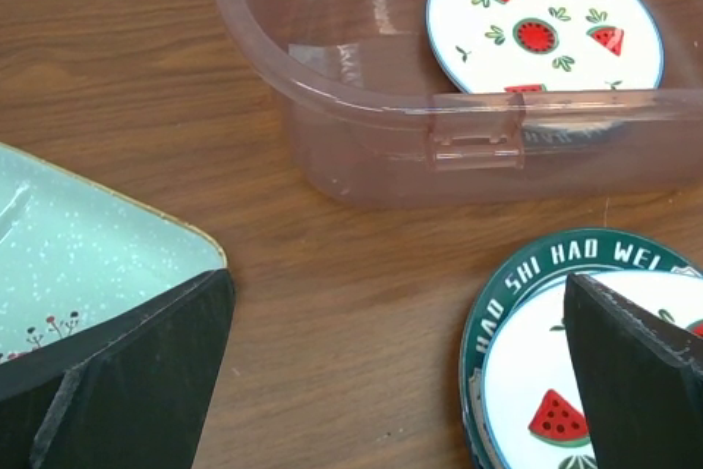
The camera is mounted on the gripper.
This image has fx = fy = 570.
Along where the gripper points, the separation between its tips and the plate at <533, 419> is 0.033 m.
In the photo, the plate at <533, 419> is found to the right of the gripper.
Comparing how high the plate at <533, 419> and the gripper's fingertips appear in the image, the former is lower.
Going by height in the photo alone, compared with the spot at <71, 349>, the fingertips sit higher.
